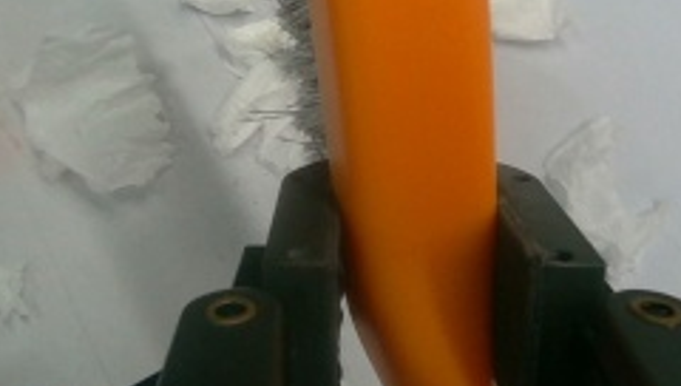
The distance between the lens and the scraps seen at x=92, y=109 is 23.1 centimetres.
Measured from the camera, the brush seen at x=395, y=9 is 7.8 centimetres away.
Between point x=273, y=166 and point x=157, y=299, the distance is 6.4 centimetres.
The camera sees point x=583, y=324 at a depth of 7.6 centimetres.
